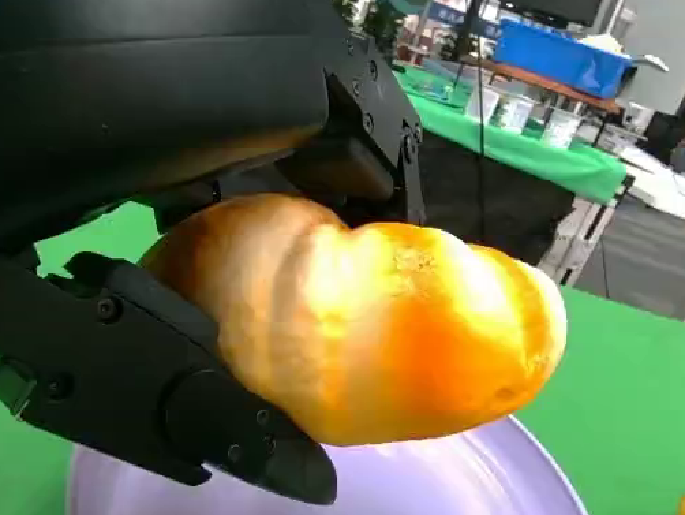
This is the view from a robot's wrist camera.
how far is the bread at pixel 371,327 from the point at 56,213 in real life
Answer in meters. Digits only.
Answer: 0.056
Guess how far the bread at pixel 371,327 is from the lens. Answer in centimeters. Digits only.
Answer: 9.9
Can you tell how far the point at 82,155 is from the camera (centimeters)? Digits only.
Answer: 6.2
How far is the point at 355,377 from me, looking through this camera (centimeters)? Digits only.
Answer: 9.8
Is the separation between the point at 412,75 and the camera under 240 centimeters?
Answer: Yes.
